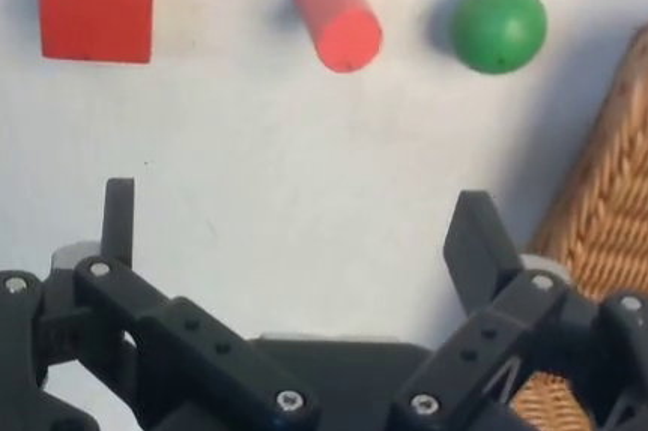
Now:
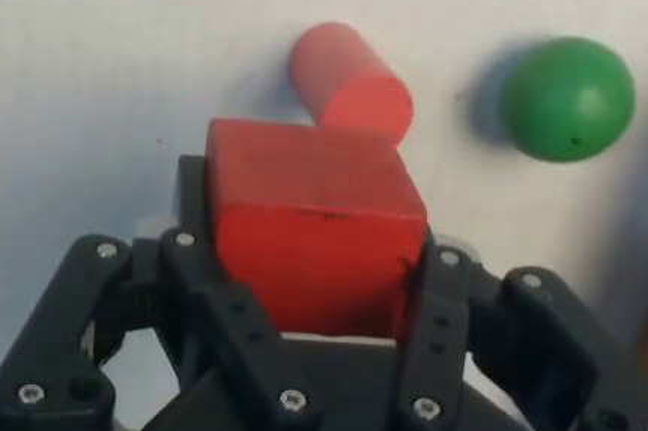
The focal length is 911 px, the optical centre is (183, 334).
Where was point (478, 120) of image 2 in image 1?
[433, 37]
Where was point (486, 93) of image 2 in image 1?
[441, 16]
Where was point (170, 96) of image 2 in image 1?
[202, 11]
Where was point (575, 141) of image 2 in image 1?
[500, 61]
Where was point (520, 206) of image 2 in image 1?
[463, 103]
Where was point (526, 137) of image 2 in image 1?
[466, 54]
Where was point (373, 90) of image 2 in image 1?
[355, 22]
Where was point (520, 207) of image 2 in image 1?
[463, 104]
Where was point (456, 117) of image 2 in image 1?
[417, 33]
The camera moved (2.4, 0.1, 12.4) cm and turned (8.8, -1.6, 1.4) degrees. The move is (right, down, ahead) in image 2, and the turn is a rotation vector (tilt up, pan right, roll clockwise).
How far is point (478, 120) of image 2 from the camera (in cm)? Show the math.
In image 1: (433, 37)
Lens distortion: small
Corrected for the turn = (433, 37) rotated by (-8.8, 1.6, -1.4) degrees = (445, 178)
Shift in y = 178 - 120 = 58 px
Pixels from centre = 178 - 334 = -156 px
Depth = (focal length * move down - pixels from centre * move ahead) / shift = (911 * 0.1 - (-156) * 12.4) / 58 = (91.1 - (-1934.4)) / 58 = 2025.5 / 58 = 34.9 cm
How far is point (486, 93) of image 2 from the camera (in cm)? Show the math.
In image 1: (441, 16)
Lens distortion: small
Corrected for the turn = (441, 16) rotated by (-8.8, 1.6, -1.4) degrees = (452, 158)
Shift in y = 158 - 93 = 65 px
Pixels from centre = 158 - 334 = -176 px
Depth = (focal length * move down - pixels from centre * move ahead) / shift = (911 * 0.1 - (-176) * 12.4) / 65 = (91.1 - (-2182.4)) / 65 = 2273.5 / 65 = 35.0 cm
